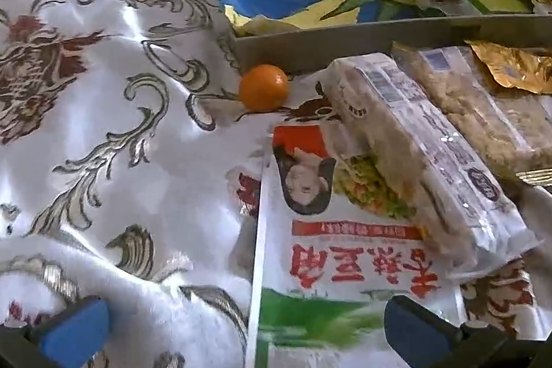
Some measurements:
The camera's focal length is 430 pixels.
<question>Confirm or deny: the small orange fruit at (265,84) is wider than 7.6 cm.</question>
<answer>No.</answer>
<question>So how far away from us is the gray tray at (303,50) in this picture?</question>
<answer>28.1 cm.</answer>
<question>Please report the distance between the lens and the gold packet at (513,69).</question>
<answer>23.2 cm.</answer>
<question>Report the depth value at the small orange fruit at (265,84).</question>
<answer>27.3 cm.</answer>
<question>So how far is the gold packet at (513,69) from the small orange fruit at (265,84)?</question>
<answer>16.8 cm.</answer>
